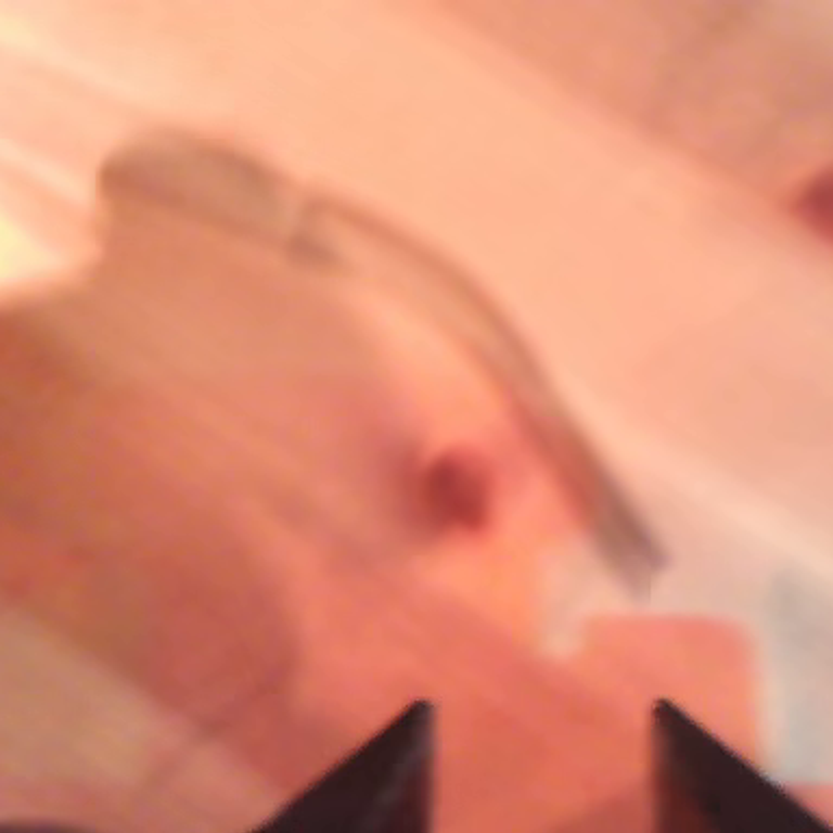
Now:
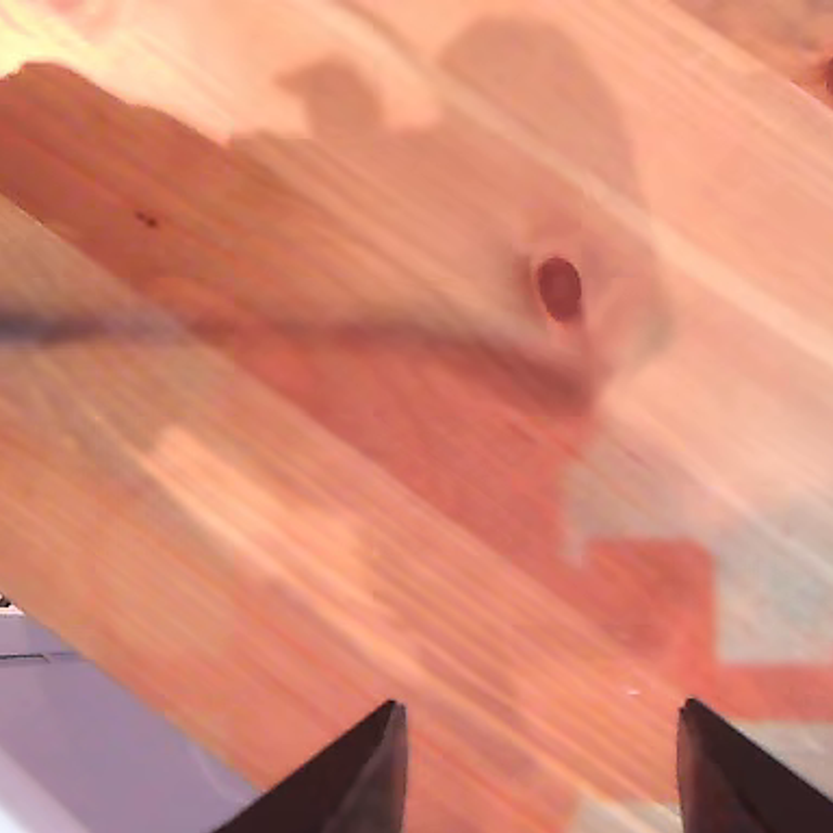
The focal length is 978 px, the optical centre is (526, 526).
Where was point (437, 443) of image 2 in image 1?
[300, 712]
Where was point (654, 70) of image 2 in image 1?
[581, 193]
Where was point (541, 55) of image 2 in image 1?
[427, 175]
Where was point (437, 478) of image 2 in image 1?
[301, 762]
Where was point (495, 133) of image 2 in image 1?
[369, 280]
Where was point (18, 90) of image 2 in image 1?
out of view
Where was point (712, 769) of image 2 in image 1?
on the gripper
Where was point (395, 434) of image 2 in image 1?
[240, 702]
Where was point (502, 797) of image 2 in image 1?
out of view
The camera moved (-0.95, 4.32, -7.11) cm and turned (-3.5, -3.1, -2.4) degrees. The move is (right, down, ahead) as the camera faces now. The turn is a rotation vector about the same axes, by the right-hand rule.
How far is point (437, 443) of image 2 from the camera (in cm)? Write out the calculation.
In image 1: (300, 712)
Lens distortion: small
With the camera's turn undone = (300, 712) rotated by (3.5, 3.1, 2.4) degrees = (351, 641)
Disparity in y = 641 - 443 = 198 px
Pixels from centre = 641 - 526 = 115 px
Depth = (focal length * move down - pixels from centre * move ahead) / disparity = (978 * 4.32 - 115 * (-7.11)) / 198 = (4224.96 - (-817.65)) / 198 = 5042.61 / 198 = 25.5 cm
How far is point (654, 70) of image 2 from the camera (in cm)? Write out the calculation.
In image 1: (581, 193)
Lens distortion: small
With the camera's turn undone = (581, 193) rotated by (3.5, 3.1, 2.4) degrees = (652, 127)
Disparity in y = 127 - 70 = 57 px
Pixels from centre = 127 - 526 = -399 px
Depth = (focal length * move down - pixels from centre * move ahead) / disparity = (978 * 4.32 - (-399) * (-7.11)) / 57 = (4224.96 - 2836.89) / 57 = 1388.07 / 57 = 24.4 cm
